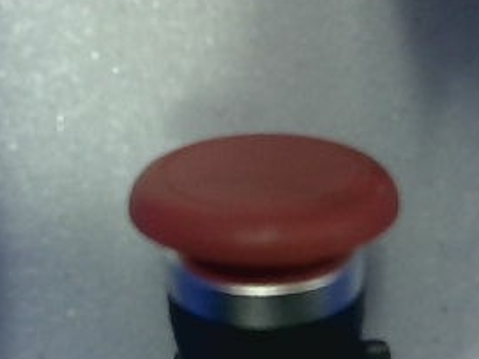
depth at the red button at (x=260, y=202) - 12 cm.
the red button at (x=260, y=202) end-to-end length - 4 cm.
